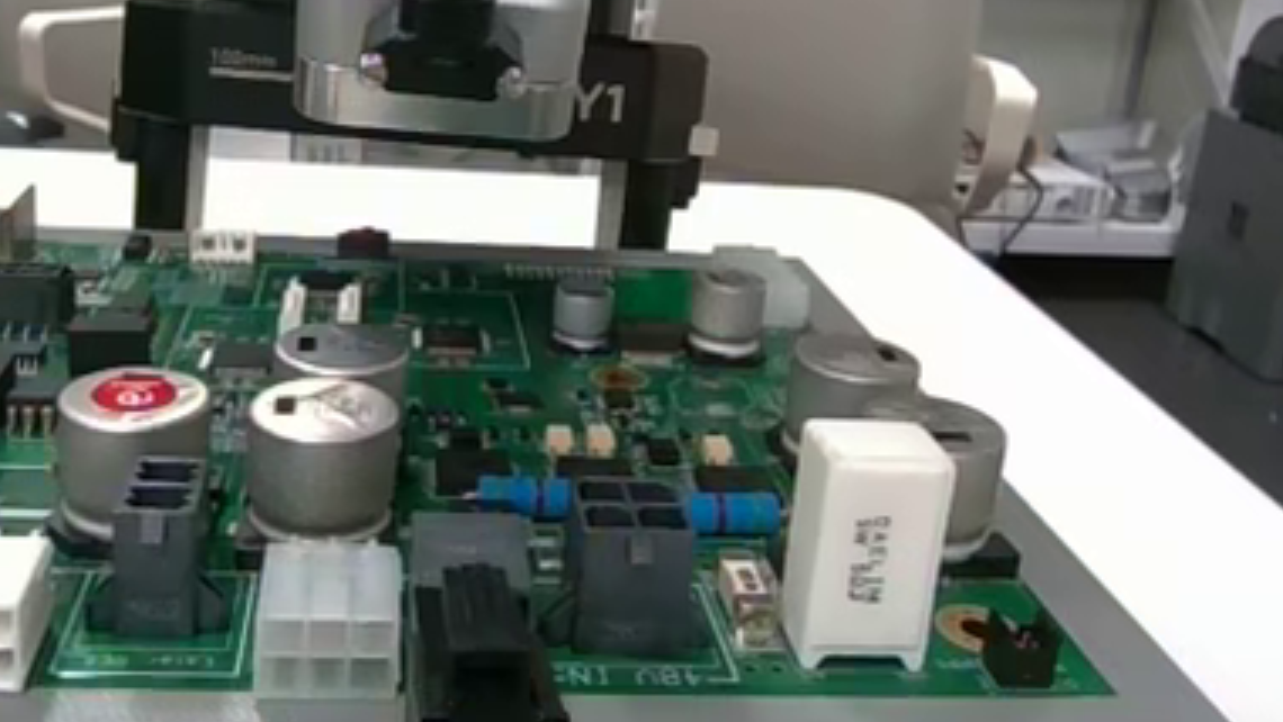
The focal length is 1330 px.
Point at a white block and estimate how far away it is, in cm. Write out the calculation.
Pixel: (869, 521)
Edge pixels: (850, 656), (884, 422)
Size in pixels = √((884 − 850)² + (656 − 422)²) = 236 px
Real size ≈ 2.5 cm
Depth = focal length × real size / size in pixels = 1330 × 2.5 / 236 = 14.1 cm
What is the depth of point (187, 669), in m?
0.138
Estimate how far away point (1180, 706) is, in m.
0.137
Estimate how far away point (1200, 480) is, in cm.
51.9
